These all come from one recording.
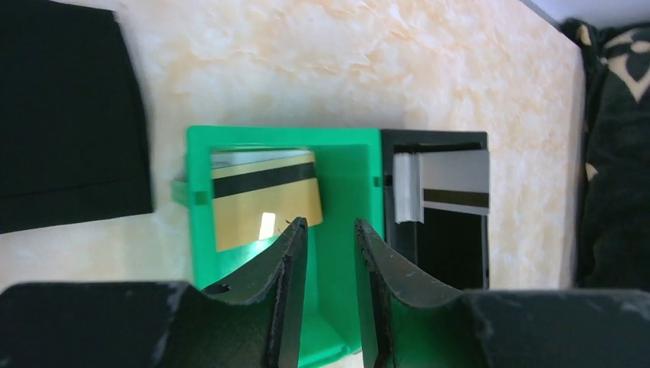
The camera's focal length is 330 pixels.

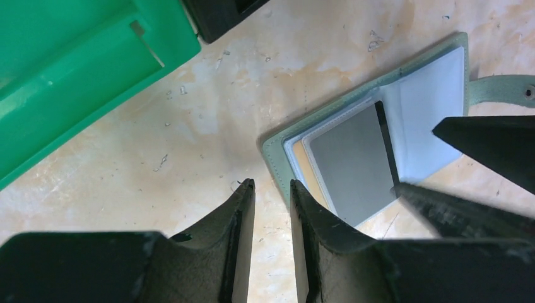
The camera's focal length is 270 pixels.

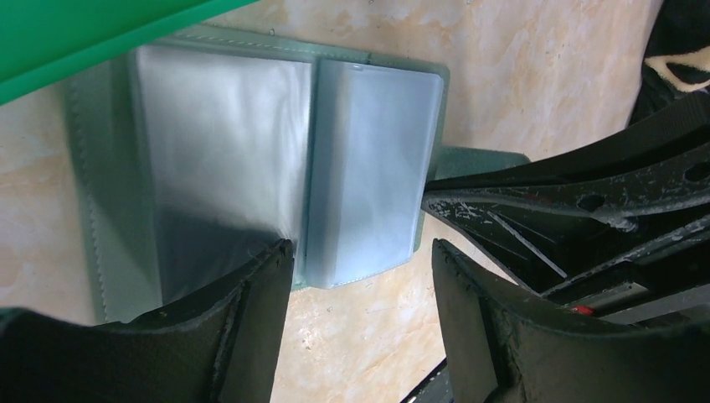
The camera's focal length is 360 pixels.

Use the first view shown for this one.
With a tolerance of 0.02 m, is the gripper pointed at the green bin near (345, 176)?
No.
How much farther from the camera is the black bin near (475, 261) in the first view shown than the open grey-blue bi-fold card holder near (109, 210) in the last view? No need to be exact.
0.18 m.
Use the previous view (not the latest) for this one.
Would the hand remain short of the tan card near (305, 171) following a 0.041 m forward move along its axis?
No.
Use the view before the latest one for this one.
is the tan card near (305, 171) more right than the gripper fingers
Yes.
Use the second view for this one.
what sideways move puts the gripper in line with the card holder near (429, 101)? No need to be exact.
Right by 0.11 m.
